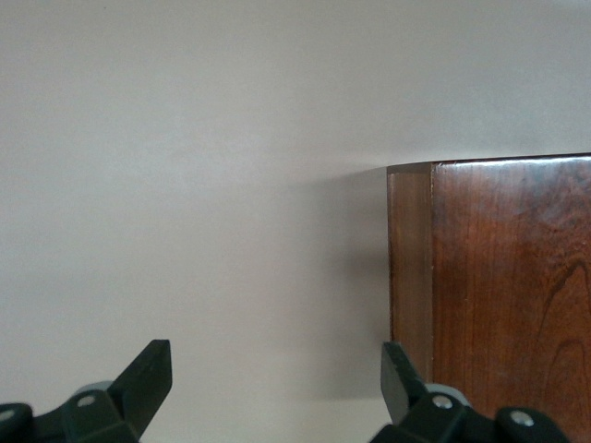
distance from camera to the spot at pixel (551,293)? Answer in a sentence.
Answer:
The picture puts the spot at pixel (551,293) at a depth of 0.390 meters.
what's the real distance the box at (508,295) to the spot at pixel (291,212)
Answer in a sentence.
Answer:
The Euclidean distance from the box at (508,295) to the spot at pixel (291,212) measures 0.333 meters.
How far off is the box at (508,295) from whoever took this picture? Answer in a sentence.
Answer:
The camera sees the box at (508,295) at a depth of 0.391 meters.
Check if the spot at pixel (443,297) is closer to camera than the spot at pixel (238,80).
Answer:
Yep.
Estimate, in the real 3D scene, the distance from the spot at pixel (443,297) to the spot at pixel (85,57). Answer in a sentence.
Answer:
The distance from the spot at pixel (443,297) to the spot at pixel (85,57) is 0.636 meters.
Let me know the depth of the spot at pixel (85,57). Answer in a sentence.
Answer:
The picture puts the spot at pixel (85,57) at a depth of 0.568 meters.
